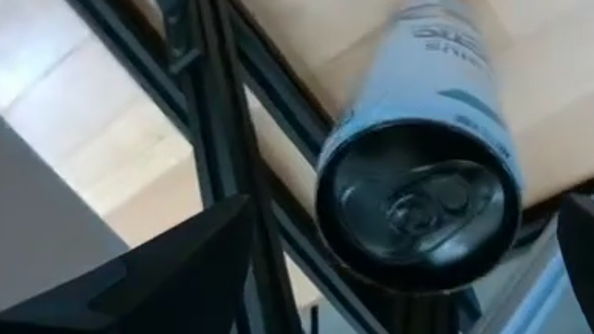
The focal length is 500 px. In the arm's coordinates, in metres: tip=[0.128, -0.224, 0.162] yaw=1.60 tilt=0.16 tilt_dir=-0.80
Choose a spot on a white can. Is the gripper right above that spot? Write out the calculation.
White can: pixel (427, 160)
Going straight down, the gripper lands at: (405, 158)
Error right in the image: about 0.005 m
Error up in the image: about 0.000 m
Image right, in the arm's axes = (cos(yaw), sin(yaw)) = (cos(1.60), sin(1.60)) = (-0.029, 1.000)
Image up, in the arm's axes = (-sin(yaw), cos(yaw)) = (-1.000, -0.029)
Move = error right * image right + error up * image up = 0.005 * (-0.029, 1.000) + 0.000 * (-1.000, -0.029) = (0.000, 0.005) m
Goal = tip + move = (0.128, -0.224) + (0.000, 0.005) = (0.128, -0.219) m
Distance to move = sqrt(0.000^2 + 0.005^2) = 0.005 m
Lined up (within 0.02 m)? 0.005 < 0.02, so yes
